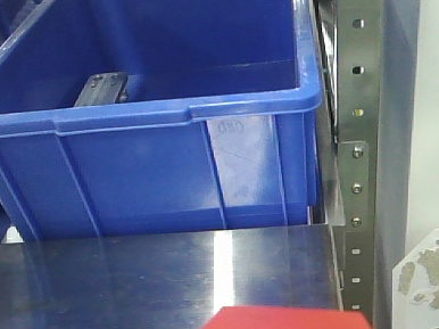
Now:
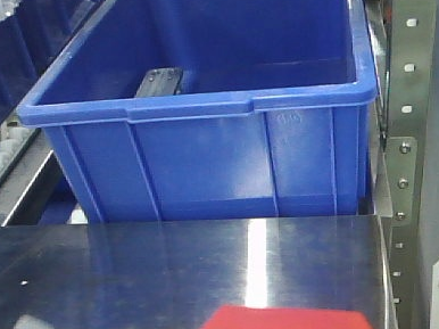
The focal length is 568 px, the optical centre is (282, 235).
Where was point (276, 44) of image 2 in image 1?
[226, 47]
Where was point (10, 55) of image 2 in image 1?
out of view
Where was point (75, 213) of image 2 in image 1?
[10, 231]
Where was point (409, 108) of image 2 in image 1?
[360, 112]
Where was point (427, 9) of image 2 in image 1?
[372, 10]
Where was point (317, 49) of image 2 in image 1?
[269, 51]
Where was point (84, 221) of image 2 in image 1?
[19, 240]
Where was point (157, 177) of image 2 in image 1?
[95, 190]
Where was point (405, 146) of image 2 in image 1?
[357, 150]
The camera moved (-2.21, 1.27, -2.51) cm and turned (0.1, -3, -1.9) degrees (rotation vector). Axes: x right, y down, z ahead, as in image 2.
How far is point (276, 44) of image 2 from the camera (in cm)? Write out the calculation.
Match in image 1: (226, 47)
Lens distortion: small
Corrected for the turn = (226, 47) rotated by (-0.1, 3, 1.9) degrees = (262, 47)
Parallax in x = 262 - 276 = -14 px
Pixels from centre = 262 - 282 = -20 px
Depth = (focal length · move right - pixels from centre · move ahead) / parallax = (568 · (-2.21) - (-20) · (-2.51)) / (-14) = (-1255.28 - 50.2) / (-14) = -1305.48 / (-14) = 93.2 cm
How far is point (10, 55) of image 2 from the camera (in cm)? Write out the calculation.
Match in image 1: out of view, so can't triangulate
Depth ≈ 88.3 cm
